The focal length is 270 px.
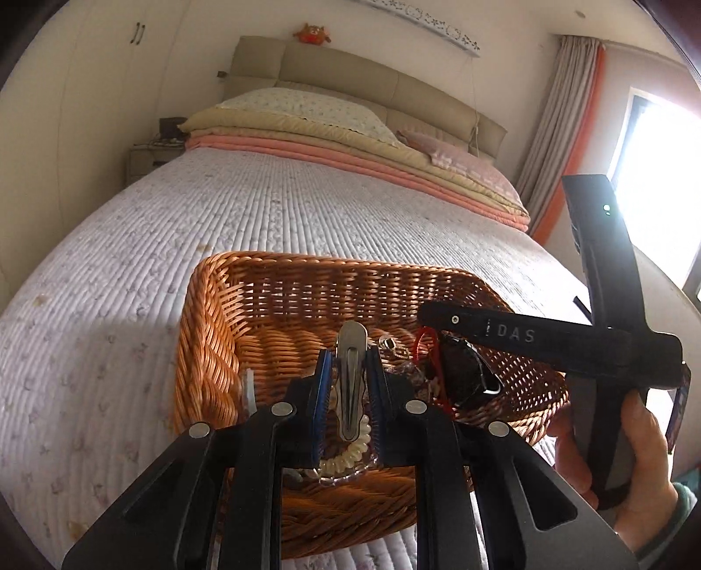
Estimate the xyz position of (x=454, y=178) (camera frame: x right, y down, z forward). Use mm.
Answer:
(464, -502, 1073)

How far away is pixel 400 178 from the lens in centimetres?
100.7

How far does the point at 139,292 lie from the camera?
0.197m

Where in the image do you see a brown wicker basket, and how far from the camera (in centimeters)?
(307, 290), 21.2 centimeters

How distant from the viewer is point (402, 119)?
1.345 metres

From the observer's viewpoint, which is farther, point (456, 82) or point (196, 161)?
point (456, 82)

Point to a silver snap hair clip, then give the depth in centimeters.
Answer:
(351, 373), 11.7 centimeters

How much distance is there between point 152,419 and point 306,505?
0.116 metres

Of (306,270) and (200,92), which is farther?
(200,92)

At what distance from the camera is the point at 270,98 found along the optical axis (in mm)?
796

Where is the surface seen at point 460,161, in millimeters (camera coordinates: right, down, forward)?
(509, -597, 1077)

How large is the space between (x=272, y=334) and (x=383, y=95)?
158.5cm

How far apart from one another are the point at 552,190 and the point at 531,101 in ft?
2.712

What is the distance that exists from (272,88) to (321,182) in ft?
2.029

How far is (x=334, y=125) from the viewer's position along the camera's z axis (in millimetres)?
858

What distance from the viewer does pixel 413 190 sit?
1018 mm

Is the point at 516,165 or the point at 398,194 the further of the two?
the point at 516,165

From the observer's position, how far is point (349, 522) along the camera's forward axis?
0.072 m

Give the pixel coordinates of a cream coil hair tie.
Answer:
(346,456)

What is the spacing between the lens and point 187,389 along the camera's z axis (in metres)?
0.094
